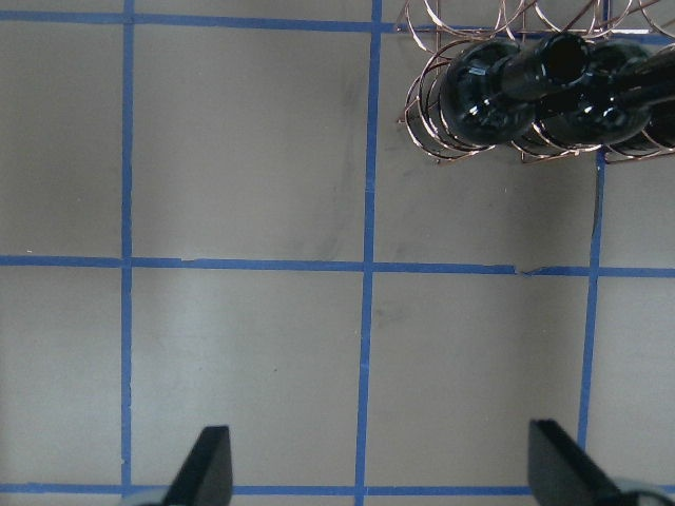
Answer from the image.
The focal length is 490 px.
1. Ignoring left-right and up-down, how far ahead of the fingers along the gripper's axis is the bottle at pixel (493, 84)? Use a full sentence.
Along where the gripper points, the separation between its tips and the bottle at pixel (493, 84) is 16.5 centimeters.
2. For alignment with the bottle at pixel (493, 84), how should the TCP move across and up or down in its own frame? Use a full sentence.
The in-plane displacement from the gripper axis to the bottle at pixel (493, 84) amounts to 8.5 centimeters right and 15.2 centimeters up.
